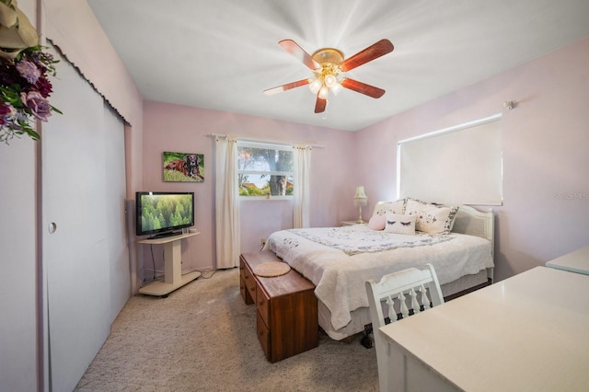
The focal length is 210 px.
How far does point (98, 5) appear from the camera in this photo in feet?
4.98

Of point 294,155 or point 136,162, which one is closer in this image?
point 136,162

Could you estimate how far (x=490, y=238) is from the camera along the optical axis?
2385mm

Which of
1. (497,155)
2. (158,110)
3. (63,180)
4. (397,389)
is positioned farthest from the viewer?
(158,110)

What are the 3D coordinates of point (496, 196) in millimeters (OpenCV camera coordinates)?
(2406, 5, 2488)

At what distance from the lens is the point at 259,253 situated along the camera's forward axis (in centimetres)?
252

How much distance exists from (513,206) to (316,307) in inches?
98.3

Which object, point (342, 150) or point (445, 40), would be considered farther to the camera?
point (342, 150)

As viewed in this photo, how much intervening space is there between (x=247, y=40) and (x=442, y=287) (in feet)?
9.48

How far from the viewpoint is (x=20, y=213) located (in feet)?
3.03

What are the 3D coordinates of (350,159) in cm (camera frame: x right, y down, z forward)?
(118, -77, 444)

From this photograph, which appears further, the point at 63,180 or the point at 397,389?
the point at 63,180

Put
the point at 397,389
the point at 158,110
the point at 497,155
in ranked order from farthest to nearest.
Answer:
the point at 158,110 → the point at 497,155 → the point at 397,389

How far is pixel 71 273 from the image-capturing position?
1.28m

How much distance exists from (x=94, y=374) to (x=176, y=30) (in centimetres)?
264

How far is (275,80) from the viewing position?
250 cm

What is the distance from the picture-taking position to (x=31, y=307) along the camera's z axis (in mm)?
966

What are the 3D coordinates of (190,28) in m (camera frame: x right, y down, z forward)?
(-0.85, -1.38, 1.71)

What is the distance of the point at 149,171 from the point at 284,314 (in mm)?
2759

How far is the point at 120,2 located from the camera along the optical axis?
149 cm

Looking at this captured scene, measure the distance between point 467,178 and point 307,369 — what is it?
2906 millimetres

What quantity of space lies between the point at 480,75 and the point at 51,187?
13.0ft

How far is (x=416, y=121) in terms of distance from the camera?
327 cm
